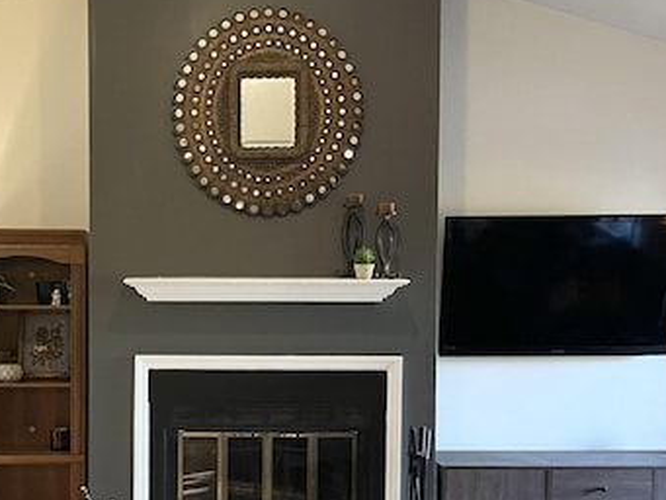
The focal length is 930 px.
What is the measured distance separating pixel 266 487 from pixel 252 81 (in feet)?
5.80

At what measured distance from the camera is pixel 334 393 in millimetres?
4059

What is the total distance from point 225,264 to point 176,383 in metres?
0.56

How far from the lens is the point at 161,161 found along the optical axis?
13.2 ft

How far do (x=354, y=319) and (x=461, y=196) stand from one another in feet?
3.18

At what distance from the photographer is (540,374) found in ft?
15.4

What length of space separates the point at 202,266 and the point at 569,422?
202 cm

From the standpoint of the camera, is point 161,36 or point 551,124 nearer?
point 161,36

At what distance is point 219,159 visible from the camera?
403 centimetres

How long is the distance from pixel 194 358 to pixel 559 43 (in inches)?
93.4

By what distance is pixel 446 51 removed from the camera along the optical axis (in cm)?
473

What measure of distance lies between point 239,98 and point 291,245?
670mm

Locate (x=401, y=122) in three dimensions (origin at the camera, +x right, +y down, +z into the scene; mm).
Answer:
(286, -548, 4142)

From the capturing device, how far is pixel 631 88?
480 cm

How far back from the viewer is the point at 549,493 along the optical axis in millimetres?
4181

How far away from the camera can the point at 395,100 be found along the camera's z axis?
13.6ft

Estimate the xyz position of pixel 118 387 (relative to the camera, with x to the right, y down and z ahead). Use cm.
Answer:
(-94, 60, 396)

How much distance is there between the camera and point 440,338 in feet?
14.8

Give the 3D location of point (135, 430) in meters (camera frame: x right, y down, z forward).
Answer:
(-0.86, 0.79, 3.95)

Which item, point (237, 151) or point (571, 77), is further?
point (571, 77)

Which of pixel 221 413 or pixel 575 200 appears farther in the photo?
pixel 575 200
